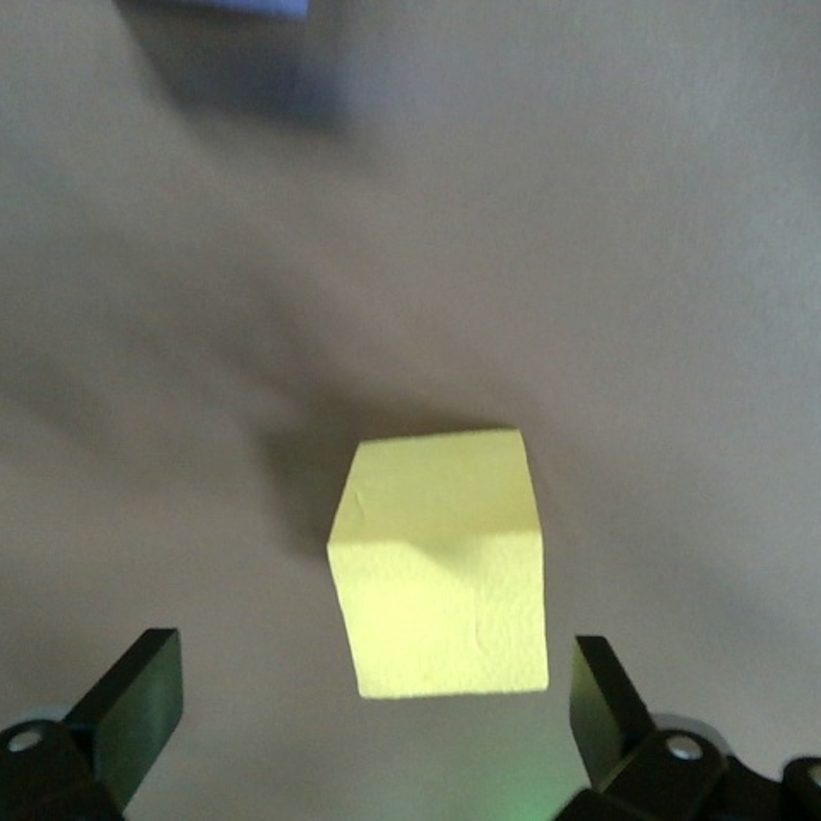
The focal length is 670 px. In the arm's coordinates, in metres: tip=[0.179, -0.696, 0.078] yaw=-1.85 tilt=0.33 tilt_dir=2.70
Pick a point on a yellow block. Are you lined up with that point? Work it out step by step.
Yellow block: at (435, 548)
Where the gripper would land: (384, 619)
Gap right in the image ≈ 0.014 m
Gap up in the image ≈ 0.023 m
Image right, in the arm's axes = (cos(yaw), sin(yaw)) = (cos(-1.85), sin(-1.85)) = (-0.276, -0.961)
Image up, in the arm's axes = (-sin(yaw), cos(yaw)) = (0.961, -0.276)
Move = gap right × image right + gap up × image up = 0.014 × (-0.276, -0.961) + 0.023 × (0.961, -0.276) = (0.018, -0.020) m
Goal = tip + move = (0.179, -0.696) + (0.018, -0.020) = (0.197, -0.716) m
Distance to move = √(0.018² + (-0.020)²) = 0.027 m
Lined up (within 0.02 m)? 0.027 ≥ 0.02, so no
